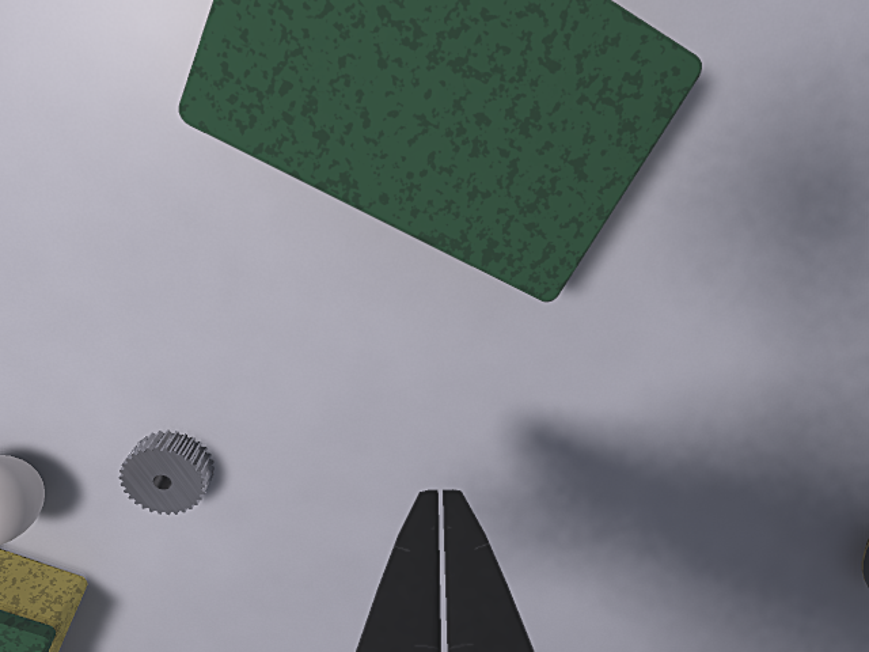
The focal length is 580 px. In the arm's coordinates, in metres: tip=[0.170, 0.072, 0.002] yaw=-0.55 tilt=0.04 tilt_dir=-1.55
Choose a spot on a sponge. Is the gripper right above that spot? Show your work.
Sponge: pixel (448, 114)
Where the gripper would land: (433, 379)
Offset right in the picture ≈ 0.006 m
Offset up in the picture ≈ 0.084 m
Picture right, in the arm's axes = (cos(yaw), sin(yaw)) = (cos(-0.55), sin(-0.55)) = (0.853, -0.523)
Picture up, in the arm's axes = (-sin(yaw), cos(yaw)) = (0.523, 0.853)
Move = offset right × picture right + offset up × picture up = 0.006 × (0.853, -0.523) + 0.084 × (0.523, 0.853) = (0.049, 0.069) m
New position = tip + move = (0.170, 0.072) + (0.049, 0.069) = (0.219, 0.141) m
Distance to move = √(0.049² + 0.069²) = 0.085 m
Lined up (within 0.02 m)? 0.085 ≥ 0.02, so no
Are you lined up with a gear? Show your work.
Gear: pixel (167, 473)
Where the gripper would land: (433, 379)
Offset right in the picture ≈ -0.090 m
Offset up in the picture ≈ -0.026 m
Picture right, in the arm's axes = (cos(yaw), sin(yaw)) = (cos(-0.55), sin(-0.55)) = (0.853, -0.523)
Picture up, in the arm's axes = (-sin(yaw), cos(yaw)) = (0.523, 0.853)
Move = offset right × picture right + offset up × picture up = -0.090 × (0.853, -0.523) + (-0.026) × (0.523, 0.853) = (-0.090, 0.025) m
New position = tip + move = (0.170, 0.072) + (-0.090, 0.025) = (0.080, 0.097) m
Distance to move = √((-0.090)² + 0.025²) = 0.093 m
Lined up (within 0.02 m)? 0.093 ≥ 0.02, so no
